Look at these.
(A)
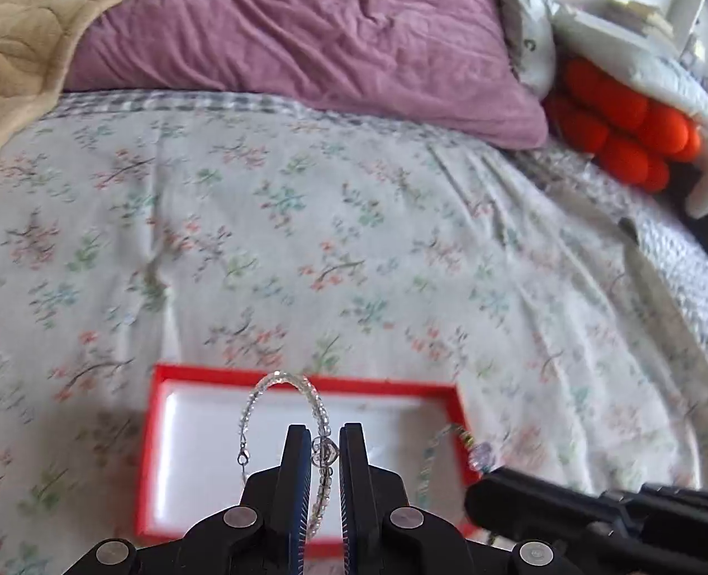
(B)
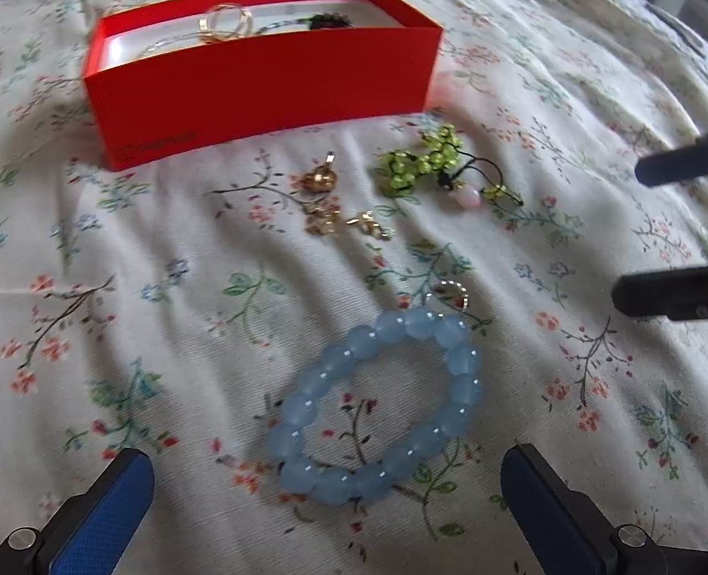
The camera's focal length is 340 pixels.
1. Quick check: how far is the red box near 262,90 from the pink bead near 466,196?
113 mm
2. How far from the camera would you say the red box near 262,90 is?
182 mm
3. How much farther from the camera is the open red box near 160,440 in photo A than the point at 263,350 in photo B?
44 mm
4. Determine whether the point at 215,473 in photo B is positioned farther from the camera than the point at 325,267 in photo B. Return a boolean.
False
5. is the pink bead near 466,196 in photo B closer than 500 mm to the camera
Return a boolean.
True
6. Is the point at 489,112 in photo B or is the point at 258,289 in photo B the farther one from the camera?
The point at 489,112 in photo B
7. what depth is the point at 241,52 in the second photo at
160 mm
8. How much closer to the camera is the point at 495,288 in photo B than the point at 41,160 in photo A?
143 mm
